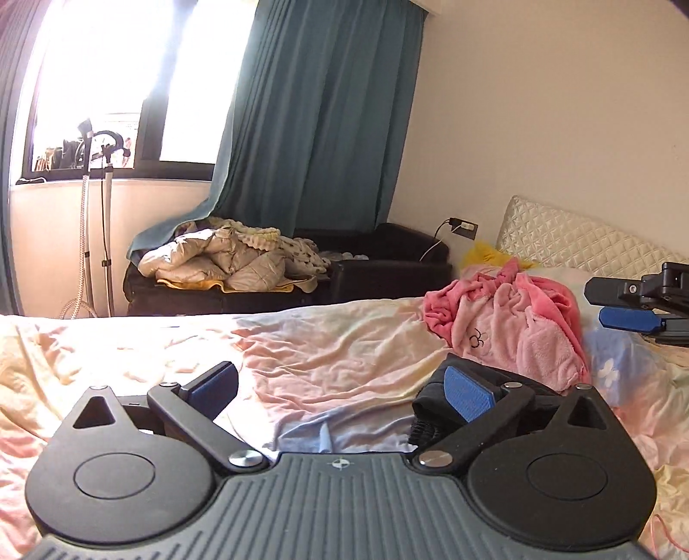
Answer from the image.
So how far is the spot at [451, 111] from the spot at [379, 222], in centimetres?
Somewhere around 90.1 centimetres.

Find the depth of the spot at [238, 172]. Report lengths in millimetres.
Maybe 1561 millimetres.

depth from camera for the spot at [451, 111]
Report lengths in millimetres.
Somewhere near 1638 millimetres.

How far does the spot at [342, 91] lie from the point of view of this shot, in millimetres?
It's about 1679 millimetres away.

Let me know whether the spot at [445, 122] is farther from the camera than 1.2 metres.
yes

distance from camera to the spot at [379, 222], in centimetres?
About 218.5 centimetres.

